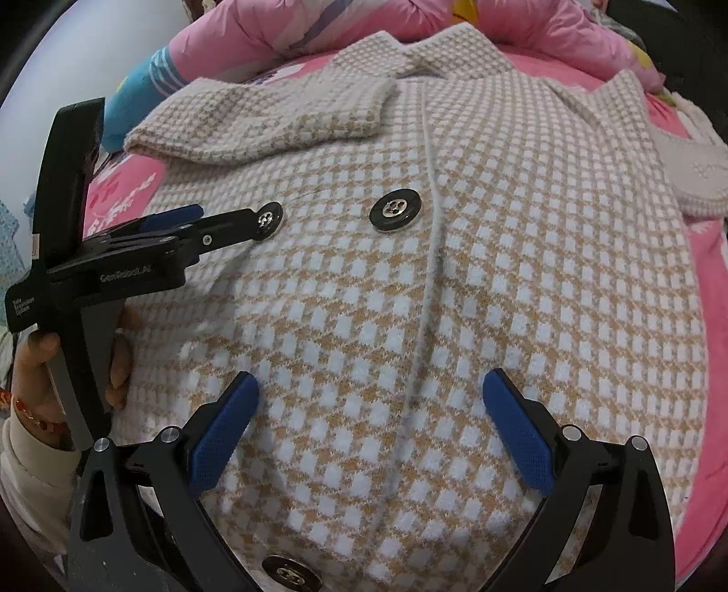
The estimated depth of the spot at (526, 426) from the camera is 0.07 metres.
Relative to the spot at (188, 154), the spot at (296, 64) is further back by 0.23 metres.
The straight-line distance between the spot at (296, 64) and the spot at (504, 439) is 0.67 metres.
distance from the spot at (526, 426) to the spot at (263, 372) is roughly 0.11 metres
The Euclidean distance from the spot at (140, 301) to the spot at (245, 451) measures 0.14 metres.
